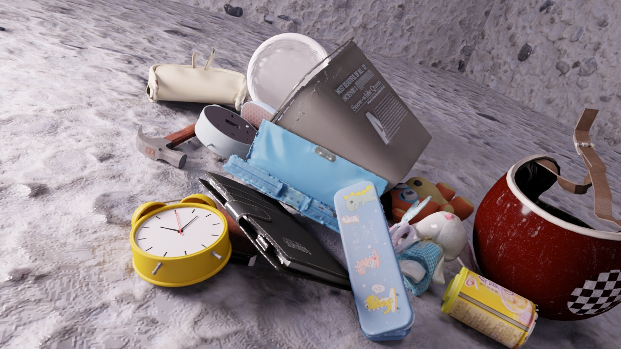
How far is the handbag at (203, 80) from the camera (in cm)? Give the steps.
Edges: (148, 74), (246, 84)
Physical size ≈ 21.9 cm
Size in the image = √((246 - 148)² + (84 - 74)²) = 99 px
Focal length ≈ 450 px
Distance = focal length · physical size / size in the image = 450 · 21.9 / 99 = 99.5 cm
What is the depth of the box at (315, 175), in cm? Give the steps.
Edges: (257, 132), (380, 195)
Physical size ≈ 21.3 cm
Size in the image = √((380 - 257)² + (195 - 132)²) = 138 px
Distance = focal length · physical size / size in the image = 450 · 21.3 / 138 = 69.5 cm
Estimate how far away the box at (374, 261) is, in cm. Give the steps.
Edges: (349, 185), (394, 340)
Physical size ≈ 20.3 cm
Size in the image = √((394 - 349)² + (340 - 185)²) = 161 px
Distance = focal length · physical size / size in the image = 450 · 20.3 / 161 = 56.7 cm
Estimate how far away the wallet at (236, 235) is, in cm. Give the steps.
Edges: (217, 201), (231, 263)
Physical size ≈ 8.7 cm
Size in the image = √((231 - 217)² + (263 - 201)²) = 64 px
Distance = focal length · physical size / size in the image = 450 · 8.7 / 64 = 61.2 cm
